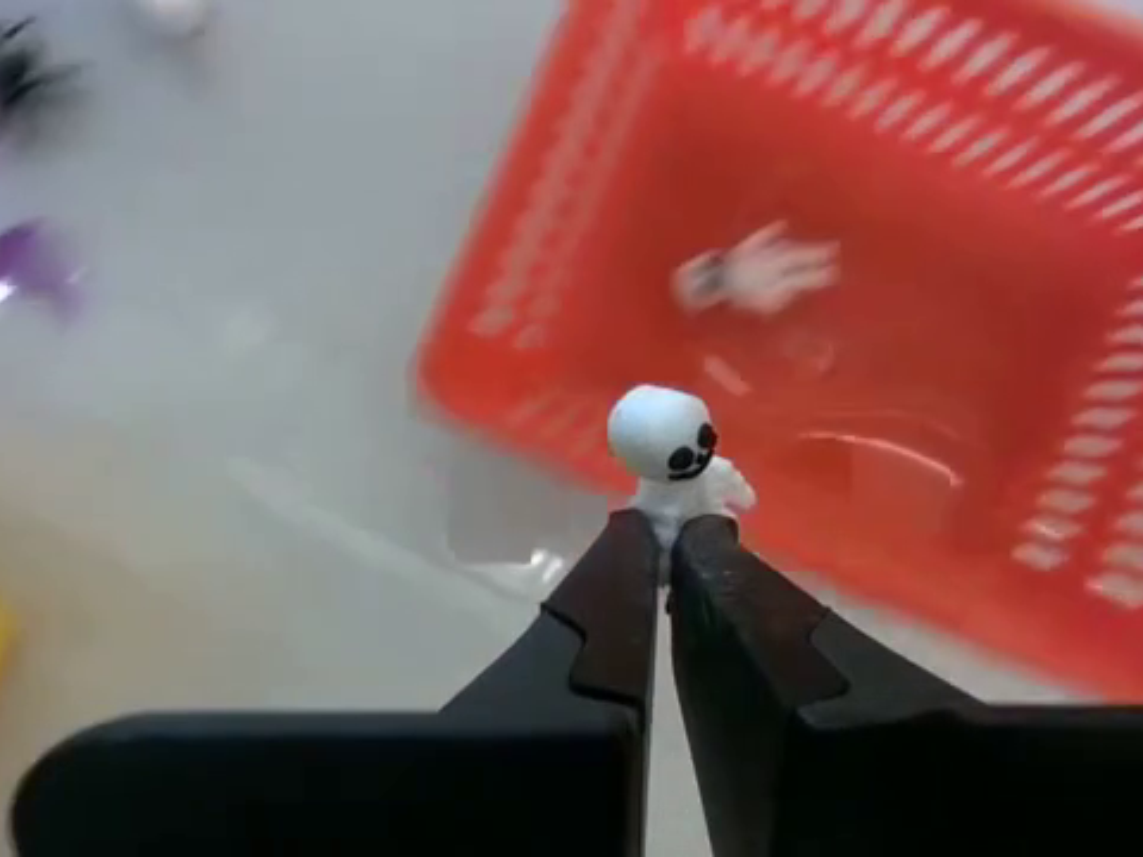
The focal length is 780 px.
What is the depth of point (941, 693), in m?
0.061
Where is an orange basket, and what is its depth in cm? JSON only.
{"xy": [1017, 413], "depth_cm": 19.0}
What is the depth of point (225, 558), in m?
0.203
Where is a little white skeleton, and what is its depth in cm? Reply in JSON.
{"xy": [753, 274], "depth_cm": 18.3}
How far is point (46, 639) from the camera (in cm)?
20.5
